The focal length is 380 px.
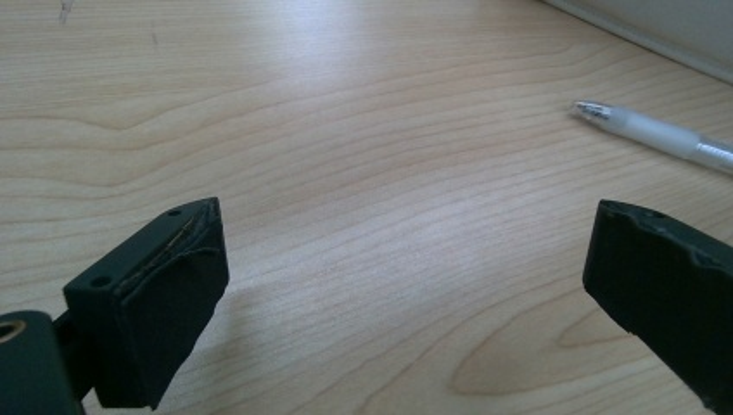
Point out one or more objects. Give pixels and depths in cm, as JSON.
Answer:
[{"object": "pale pen", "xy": [661, 135], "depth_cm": 16.8}]

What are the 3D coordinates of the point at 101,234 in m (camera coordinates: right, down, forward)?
(-0.083, 0.008, 0.116)

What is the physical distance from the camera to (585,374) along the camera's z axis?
0.12 meters

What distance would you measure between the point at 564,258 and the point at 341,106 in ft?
0.34

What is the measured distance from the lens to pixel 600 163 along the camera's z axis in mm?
163

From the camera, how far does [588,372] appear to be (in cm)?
11.7

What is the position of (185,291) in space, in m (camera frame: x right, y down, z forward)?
(-0.033, 0.015, 0.068)

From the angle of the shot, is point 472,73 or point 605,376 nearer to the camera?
point 605,376

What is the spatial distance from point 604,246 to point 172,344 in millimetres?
85

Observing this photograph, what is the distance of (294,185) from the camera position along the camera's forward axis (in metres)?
0.14

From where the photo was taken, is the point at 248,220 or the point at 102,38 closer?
the point at 248,220

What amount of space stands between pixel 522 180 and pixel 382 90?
70 mm

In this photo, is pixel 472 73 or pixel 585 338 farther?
pixel 472 73

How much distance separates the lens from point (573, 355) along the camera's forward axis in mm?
119

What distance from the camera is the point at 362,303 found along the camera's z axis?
11.7cm

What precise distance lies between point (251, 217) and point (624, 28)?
0.745 ft

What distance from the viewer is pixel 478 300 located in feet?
0.40

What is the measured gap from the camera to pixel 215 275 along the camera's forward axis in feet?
0.26
